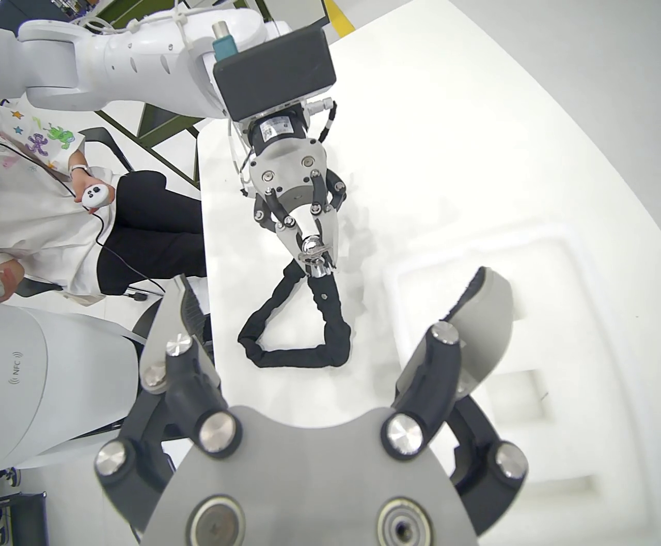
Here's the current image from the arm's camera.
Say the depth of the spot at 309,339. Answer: Roughly 13.8 inches.
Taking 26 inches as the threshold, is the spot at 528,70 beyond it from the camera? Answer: Yes.
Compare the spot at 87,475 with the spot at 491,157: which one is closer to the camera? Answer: The spot at 491,157.
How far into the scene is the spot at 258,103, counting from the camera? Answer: Roughly 5.7 inches.
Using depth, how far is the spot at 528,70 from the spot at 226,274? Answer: Roughly 56.7 inches.
